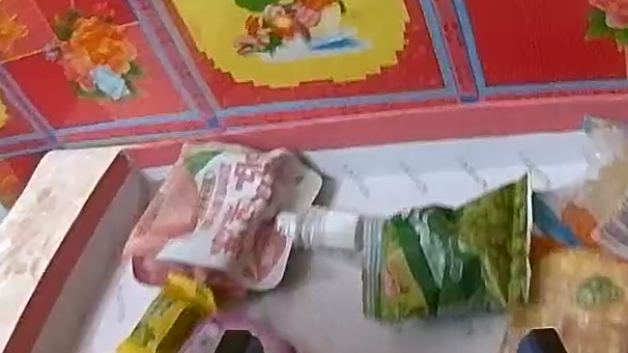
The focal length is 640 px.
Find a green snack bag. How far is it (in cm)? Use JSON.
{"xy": [435, 259], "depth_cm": 21.6}
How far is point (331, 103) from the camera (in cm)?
31.6
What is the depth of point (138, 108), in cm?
35.4
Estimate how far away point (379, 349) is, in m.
0.22
